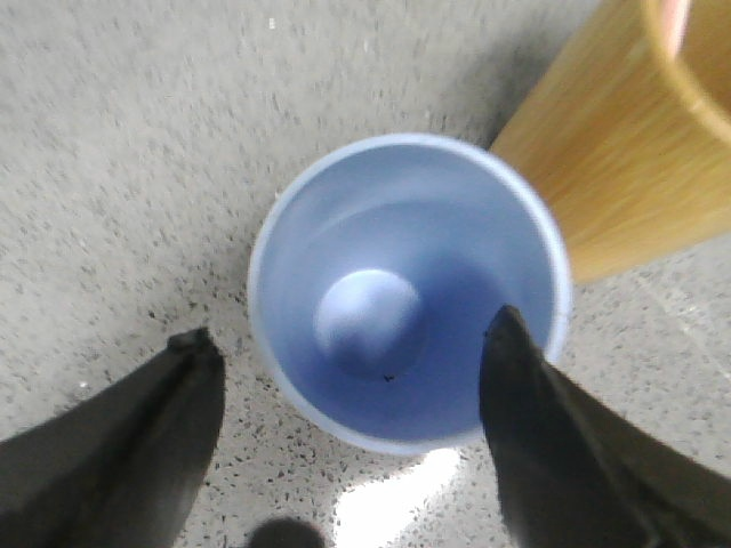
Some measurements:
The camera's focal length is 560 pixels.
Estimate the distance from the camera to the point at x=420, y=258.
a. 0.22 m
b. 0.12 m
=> a. 0.22 m
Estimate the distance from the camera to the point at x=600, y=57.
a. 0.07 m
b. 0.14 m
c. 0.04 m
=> b. 0.14 m
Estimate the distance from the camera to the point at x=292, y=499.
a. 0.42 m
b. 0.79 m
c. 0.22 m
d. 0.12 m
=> c. 0.22 m
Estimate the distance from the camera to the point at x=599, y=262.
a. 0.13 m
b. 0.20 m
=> b. 0.20 m
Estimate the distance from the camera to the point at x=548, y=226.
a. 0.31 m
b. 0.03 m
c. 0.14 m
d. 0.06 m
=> c. 0.14 m
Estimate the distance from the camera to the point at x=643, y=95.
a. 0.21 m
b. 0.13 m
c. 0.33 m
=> b. 0.13 m
